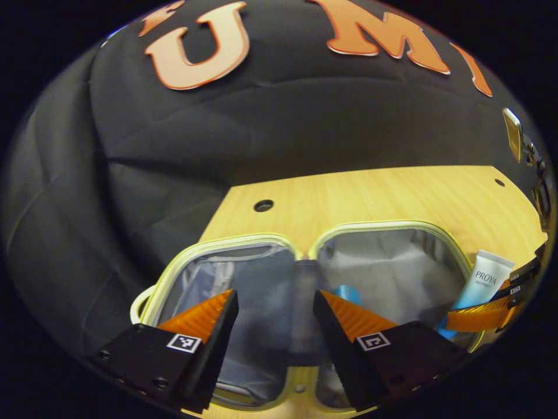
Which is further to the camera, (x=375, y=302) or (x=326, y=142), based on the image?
(x=326, y=142)

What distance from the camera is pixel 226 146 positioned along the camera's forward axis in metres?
0.47

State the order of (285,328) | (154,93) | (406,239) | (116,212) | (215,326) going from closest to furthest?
(215,326), (285,328), (406,239), (154,93), (116,212)

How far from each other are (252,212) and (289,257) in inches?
9.64

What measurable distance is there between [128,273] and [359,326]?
0.72 m

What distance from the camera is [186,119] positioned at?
0.40 meters

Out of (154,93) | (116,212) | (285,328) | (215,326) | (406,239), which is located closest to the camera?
(215,326)

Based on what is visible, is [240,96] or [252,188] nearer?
[240,96]

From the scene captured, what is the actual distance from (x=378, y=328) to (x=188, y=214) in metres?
0.70

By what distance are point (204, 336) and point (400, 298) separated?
0.25m

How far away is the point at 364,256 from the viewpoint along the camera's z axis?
0.897 ft

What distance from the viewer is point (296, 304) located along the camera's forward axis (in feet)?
0.59

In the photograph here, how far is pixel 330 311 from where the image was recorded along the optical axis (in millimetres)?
102

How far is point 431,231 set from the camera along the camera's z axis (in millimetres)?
219

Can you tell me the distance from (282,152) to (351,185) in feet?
0.72

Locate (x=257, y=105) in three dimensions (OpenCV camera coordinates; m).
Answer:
(-0.051, -0.286, 0.378)

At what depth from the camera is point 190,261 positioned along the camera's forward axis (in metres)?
0.29

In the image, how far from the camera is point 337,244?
0.28 metres

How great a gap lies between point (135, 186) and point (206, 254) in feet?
1.61

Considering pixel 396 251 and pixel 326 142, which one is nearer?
pixel 396 251

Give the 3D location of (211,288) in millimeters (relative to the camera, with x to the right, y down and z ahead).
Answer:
(-106, 141, 254)

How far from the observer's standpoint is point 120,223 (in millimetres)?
481

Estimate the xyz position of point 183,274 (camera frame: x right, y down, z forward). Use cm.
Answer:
(-16.6, 12.9, 27.2)
